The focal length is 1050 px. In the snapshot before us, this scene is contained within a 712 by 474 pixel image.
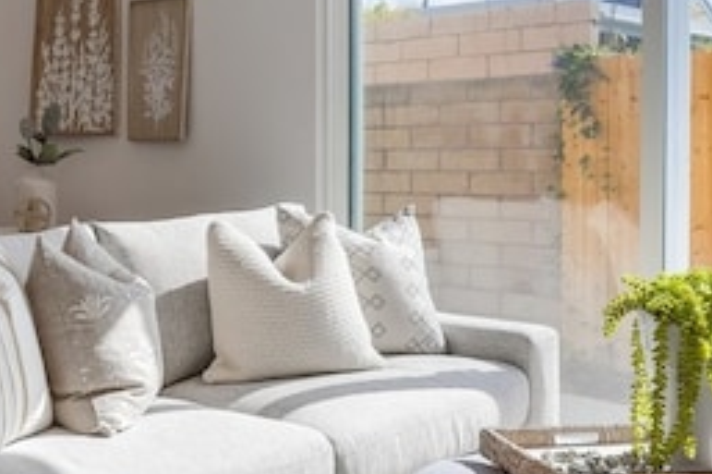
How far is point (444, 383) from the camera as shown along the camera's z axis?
2842mm

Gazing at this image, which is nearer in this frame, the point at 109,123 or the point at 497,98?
the point at 497,98

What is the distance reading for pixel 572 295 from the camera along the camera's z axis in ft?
11.8

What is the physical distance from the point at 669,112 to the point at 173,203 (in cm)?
204

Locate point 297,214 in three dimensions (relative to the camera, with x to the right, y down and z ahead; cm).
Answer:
(-18, -7, 316)

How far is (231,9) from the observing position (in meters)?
4.22

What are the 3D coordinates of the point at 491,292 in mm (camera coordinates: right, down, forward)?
(449, 186, 3769)

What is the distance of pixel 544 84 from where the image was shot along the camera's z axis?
3629 mm

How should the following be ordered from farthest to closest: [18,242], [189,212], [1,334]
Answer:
1. [189,212]
2. [18,242]
3. [1,334]

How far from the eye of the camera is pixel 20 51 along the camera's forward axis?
510 cm

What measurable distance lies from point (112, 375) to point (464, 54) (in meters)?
2.04

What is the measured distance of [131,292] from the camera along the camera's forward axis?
7.91 feet

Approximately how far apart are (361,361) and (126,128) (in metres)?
2.16

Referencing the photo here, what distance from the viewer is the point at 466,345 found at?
10.5 feet

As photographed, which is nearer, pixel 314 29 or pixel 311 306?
pixel 311 306

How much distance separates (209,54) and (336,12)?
0.61 meters

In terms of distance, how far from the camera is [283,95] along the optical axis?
4.08 meters

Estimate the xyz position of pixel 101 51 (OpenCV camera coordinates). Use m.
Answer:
(-1.16, -0.85, 4.67)

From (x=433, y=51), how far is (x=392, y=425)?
1772 mm

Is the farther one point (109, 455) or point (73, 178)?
point (73, 178)

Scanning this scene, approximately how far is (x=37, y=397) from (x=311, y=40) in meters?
2.21

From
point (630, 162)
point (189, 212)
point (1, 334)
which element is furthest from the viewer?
point (189, 212)

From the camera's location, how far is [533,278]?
3.68m
